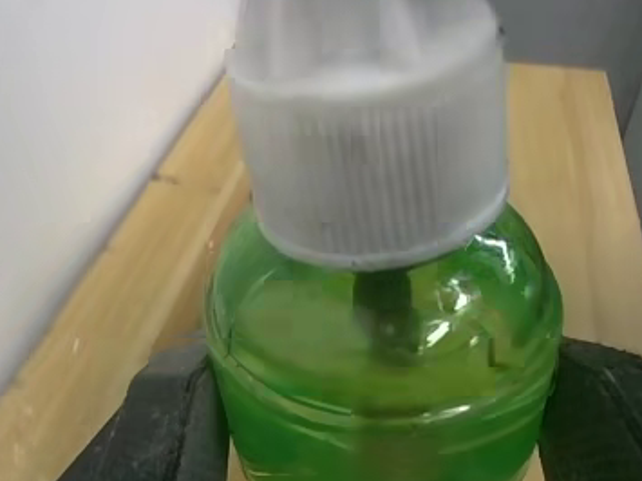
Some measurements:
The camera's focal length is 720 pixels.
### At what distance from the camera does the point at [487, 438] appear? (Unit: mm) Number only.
75

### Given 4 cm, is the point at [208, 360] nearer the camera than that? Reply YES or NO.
NO

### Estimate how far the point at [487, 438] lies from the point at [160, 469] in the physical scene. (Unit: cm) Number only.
3.4

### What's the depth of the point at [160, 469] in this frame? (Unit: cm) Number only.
6.6

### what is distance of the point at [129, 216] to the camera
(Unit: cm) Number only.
42.8

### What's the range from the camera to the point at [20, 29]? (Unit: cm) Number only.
31.8

